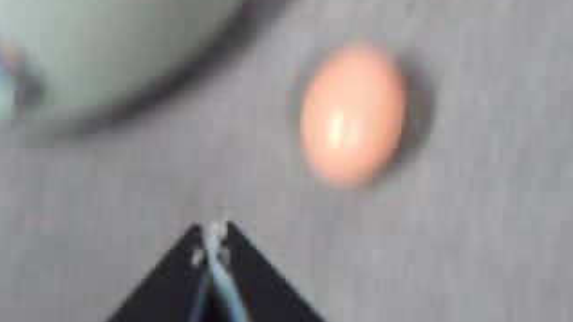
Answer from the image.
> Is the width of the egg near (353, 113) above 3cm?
yep
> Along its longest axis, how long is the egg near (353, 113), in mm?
63mm
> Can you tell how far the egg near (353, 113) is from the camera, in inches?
13.1in
